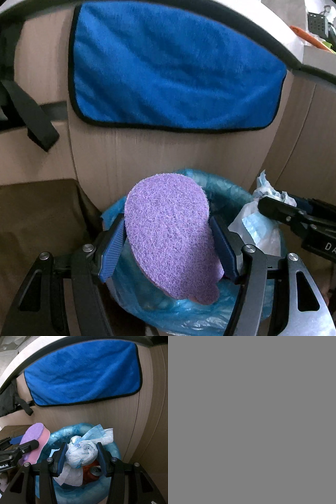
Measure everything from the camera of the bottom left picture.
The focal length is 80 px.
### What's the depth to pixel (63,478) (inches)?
about 3.5 in

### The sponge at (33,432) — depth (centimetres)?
about 15.3 cm

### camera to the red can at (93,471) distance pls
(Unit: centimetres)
about 22.1 cm

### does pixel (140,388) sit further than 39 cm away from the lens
nope

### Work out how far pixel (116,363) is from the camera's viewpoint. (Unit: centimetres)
about 14.2 cm

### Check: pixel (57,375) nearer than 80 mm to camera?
nope

